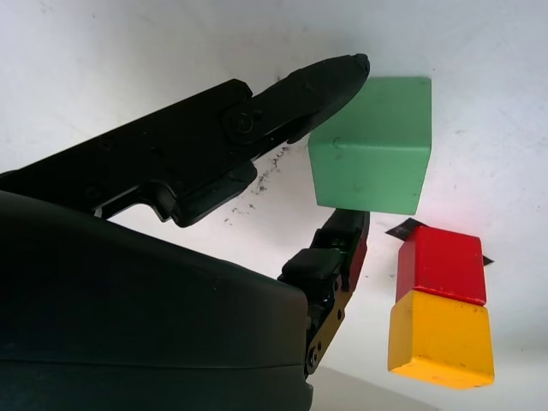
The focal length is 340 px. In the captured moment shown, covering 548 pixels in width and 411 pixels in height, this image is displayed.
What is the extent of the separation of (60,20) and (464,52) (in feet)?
0.658

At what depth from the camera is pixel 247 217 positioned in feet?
0.974

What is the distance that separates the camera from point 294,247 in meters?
0.324

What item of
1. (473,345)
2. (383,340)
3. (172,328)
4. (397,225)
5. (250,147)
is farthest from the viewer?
(383,340)

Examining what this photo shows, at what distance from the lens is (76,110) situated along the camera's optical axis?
236mm

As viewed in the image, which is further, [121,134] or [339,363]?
[339,363]

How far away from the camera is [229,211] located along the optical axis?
0.295m

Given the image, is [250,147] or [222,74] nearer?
[250,147]

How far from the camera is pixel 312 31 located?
148mm

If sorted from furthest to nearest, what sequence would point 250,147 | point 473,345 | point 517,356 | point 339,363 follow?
point 339,363
point 517,356
point 473,345
point 250,147

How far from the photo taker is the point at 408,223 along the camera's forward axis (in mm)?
246

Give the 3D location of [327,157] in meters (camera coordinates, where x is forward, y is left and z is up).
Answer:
(0.137, -0.019, 0.020)

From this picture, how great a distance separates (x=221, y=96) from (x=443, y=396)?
850mm

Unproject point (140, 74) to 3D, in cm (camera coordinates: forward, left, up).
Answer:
(19.4, 8.1, 7.6)

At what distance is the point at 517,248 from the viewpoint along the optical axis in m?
0.239

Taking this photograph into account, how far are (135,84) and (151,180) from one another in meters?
0.153

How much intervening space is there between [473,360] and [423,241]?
7.8cm

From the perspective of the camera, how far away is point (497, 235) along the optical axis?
0.762 feet

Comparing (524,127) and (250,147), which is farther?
(524,127)

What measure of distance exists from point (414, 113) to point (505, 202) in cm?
11.2

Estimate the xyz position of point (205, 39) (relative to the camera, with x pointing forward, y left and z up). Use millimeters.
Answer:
(165, 38, 82)

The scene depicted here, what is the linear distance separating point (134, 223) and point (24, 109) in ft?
0.475

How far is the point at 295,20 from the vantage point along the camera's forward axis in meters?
0.146
